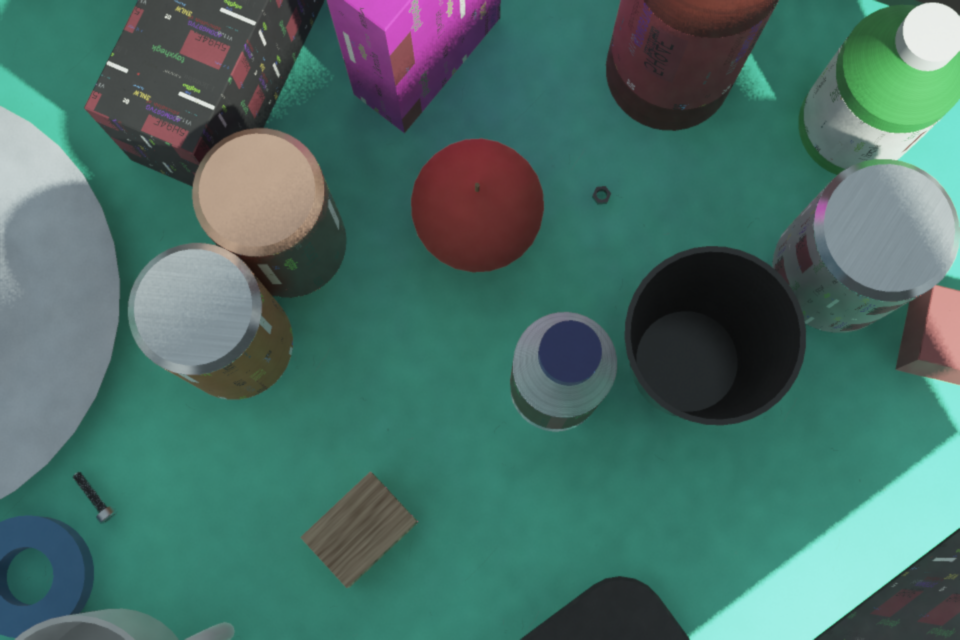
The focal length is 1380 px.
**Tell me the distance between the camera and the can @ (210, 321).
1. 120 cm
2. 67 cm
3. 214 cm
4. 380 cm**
2. 67 cm

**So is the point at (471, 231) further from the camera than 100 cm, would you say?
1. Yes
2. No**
2. No

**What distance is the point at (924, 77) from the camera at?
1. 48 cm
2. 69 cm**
2. 69 cm

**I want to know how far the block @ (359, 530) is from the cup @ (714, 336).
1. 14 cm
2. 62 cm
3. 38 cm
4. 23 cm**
4. 23 cm

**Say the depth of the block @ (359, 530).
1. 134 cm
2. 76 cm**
2. 76 cm

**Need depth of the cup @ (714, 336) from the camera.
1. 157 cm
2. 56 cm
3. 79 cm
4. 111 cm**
3. 79 cm

